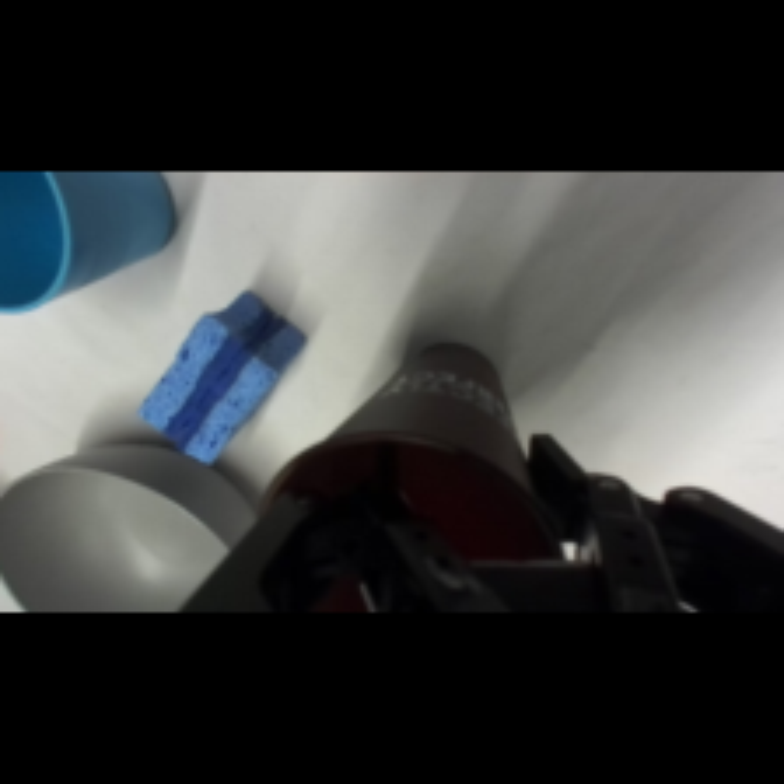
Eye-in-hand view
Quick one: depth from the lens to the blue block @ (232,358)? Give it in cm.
The blue block @ (232,358) sits about 19.5cm away.
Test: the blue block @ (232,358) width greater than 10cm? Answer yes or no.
no
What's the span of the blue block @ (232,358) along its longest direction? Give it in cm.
Best guess, 8.0cm.
